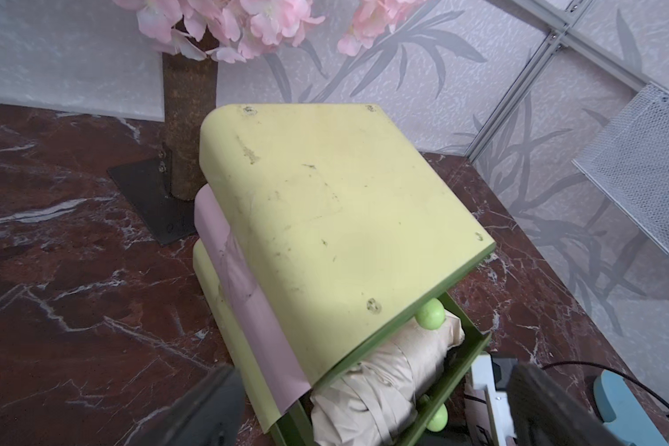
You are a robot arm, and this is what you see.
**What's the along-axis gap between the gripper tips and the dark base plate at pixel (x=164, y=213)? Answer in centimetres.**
approx. 29.3 cm

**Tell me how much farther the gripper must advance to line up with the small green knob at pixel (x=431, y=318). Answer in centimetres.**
approx. 11.2 cm

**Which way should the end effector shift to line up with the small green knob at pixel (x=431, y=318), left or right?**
right

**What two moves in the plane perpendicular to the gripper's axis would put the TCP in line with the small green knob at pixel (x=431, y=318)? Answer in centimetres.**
right: 4.5 cm; down: 8.9 cm

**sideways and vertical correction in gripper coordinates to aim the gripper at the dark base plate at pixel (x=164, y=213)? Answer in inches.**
left: 11.0 in; down: 3.7 in

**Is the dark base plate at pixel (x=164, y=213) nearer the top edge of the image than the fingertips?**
yes

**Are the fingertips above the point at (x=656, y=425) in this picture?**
yes

